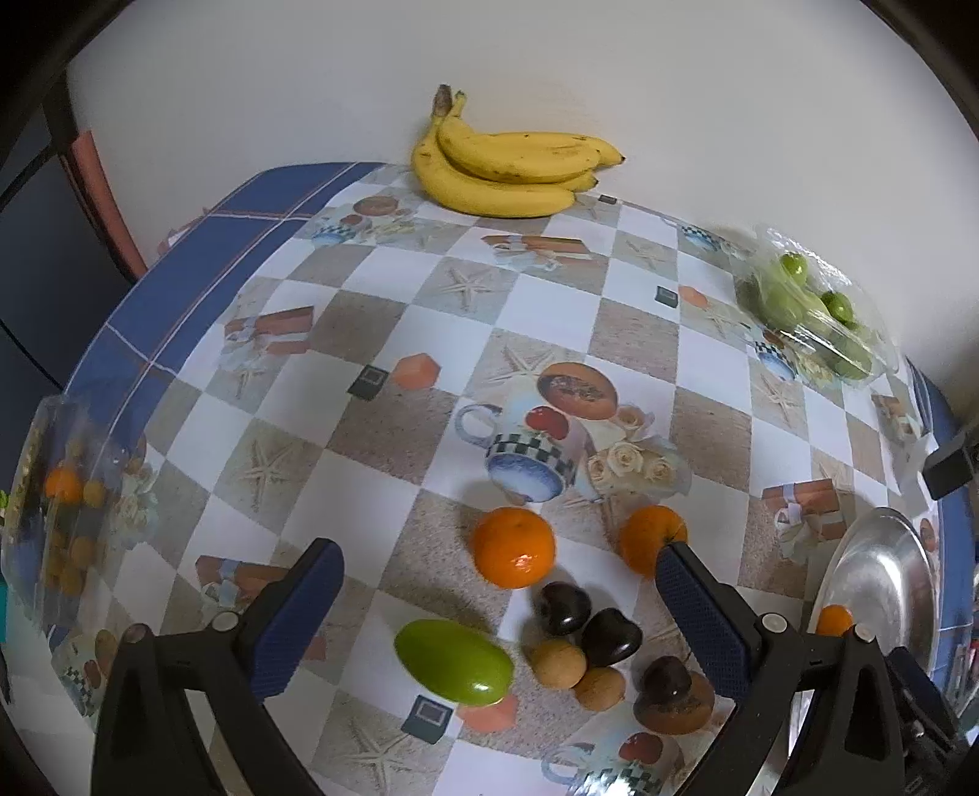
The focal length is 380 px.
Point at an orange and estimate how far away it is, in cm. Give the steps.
Pixel: (511, 540)
Edge pixels: (472, 548), (555, 548)
Apparent size = 555 - 472 = 83 px
True size ≈ 3.8 cm
Depth = focal length · true size / apparent size = 380 · 3.8 / 83 = 17.4 cm
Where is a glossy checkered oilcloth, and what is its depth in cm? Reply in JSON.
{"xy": [267, 457], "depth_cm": 20.8}
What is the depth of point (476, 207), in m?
0.316
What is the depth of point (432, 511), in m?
0.199
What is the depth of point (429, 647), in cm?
14.2
